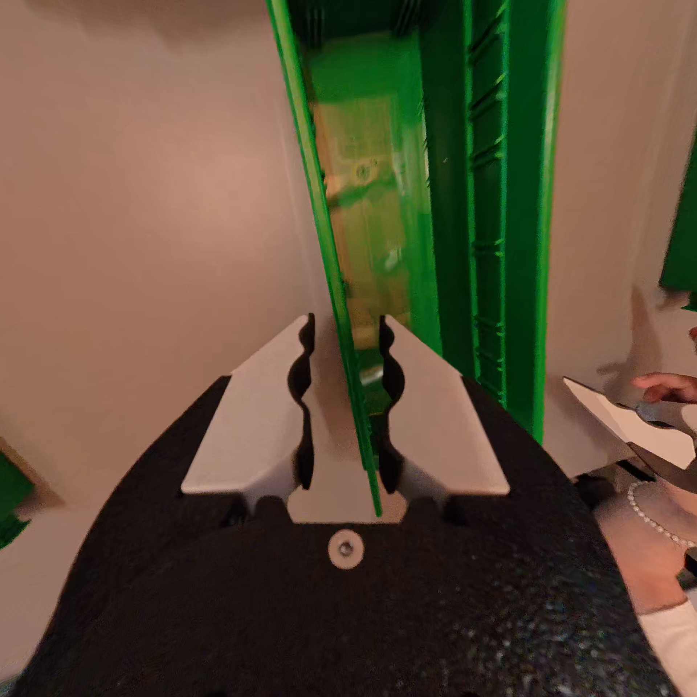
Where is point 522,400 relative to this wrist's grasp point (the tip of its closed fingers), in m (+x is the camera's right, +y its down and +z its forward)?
(0.103, 0.045, 0.020)

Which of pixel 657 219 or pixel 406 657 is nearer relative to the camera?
pixel 406 657

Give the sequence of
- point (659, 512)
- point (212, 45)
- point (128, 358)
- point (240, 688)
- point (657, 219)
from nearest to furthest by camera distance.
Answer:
point (240, 688), point (212, 45), point (128, 358), point (657, 219), point (659, 512)

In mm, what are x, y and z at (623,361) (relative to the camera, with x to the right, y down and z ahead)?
(319, 15, 339)

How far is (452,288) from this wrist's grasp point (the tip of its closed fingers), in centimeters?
10.2

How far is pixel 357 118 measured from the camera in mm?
191

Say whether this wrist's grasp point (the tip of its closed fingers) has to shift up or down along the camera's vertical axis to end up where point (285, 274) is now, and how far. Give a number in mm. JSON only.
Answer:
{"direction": "up", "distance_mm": 50}

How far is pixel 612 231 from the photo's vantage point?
0.929ft

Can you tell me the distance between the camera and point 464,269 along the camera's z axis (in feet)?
0.629

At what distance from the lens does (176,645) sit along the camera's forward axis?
0.040 meters

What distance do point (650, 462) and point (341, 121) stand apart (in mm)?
340

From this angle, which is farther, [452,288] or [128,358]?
[128,358]

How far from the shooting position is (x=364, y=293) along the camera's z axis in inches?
9.06

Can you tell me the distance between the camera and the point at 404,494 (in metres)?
0.076

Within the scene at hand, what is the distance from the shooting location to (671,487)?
0.258 m

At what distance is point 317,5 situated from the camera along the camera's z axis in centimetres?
14.8

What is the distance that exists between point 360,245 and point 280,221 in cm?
7.4

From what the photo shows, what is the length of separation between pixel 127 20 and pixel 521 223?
27.5 cm

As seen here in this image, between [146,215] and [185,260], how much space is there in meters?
0.040

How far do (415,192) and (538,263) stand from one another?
111mm

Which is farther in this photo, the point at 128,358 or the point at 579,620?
the point at 128,358

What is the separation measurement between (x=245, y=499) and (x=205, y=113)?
26.2cm

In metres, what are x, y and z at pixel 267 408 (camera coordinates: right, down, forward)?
(-0.023, 0.017, 0.083)

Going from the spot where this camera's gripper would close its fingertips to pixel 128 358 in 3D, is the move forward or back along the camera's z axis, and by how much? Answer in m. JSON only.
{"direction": "forward", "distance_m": 0.107}

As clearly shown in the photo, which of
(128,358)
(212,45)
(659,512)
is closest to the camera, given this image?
(212,45)

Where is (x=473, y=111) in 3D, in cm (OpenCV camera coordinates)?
(6.5, -12.3, 15.2)

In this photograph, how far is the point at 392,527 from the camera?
53mm
